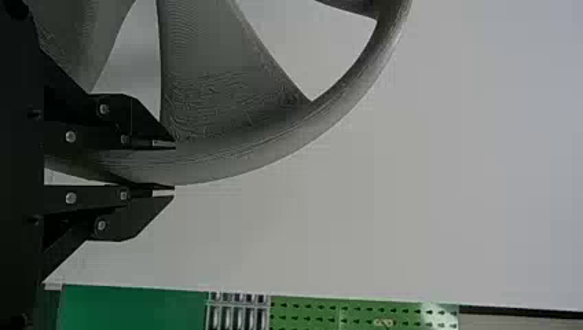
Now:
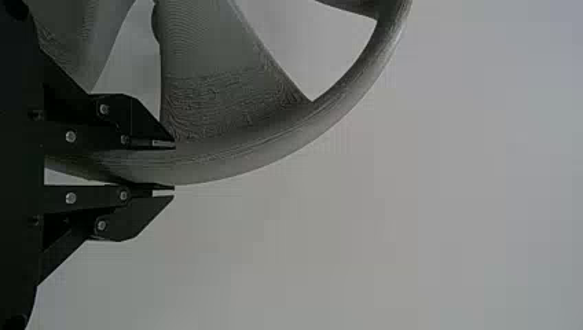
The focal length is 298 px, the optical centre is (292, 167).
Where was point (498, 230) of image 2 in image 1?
[454, 201]
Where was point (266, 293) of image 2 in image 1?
[260, 247]
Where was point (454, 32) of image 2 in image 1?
[425, 34]
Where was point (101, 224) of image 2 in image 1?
on the gripper
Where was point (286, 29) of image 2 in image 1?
[282, 30]
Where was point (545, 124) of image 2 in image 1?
[499, 114]
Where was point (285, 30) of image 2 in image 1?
[281, 31]
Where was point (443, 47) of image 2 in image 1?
[415, 47]
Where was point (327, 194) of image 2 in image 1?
[312, 168]
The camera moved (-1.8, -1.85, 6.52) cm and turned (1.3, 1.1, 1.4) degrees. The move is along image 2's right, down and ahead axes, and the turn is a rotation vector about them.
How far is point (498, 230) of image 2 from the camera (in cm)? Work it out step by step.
Match in image 1: (454, 201)
Lens distortion: small
Corrected for the turn = (454, 201) rotated by (-1.3, -1.1, -1.4) degrees = (448, 204)
Shift in x = 448 - 498 = -50 px
Pixels from centre = 448 - 292 = 156 px
Depth = (focal length × move right - pixels from centre × move ahead) / shift = (298 × (-1.8) - 156 × 6.52) / (-50) = (-536.4 - 1017.12) / (-50) = -1553.52 / (-50) = 31.1 cm
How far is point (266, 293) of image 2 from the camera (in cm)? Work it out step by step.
Match in image 1: (260, 247)
Lens distortion: small
Corrected for the turn = (260, 247) rotated by (-1.3, -1.1, -1.4) degrees = (256, 255)
Shift in y = 255 - 293 = -38 px
Pixels from centre = 255 - 167 = 88 px
Depth = (focal length × move down - pixels from centre × move ahead) / shift = (298 × (-1.85) - 88 × 6.52) / (-38) = (-551.3 - 573.76) / (-38) = -1125.06 / (-38) = 29.6 cm
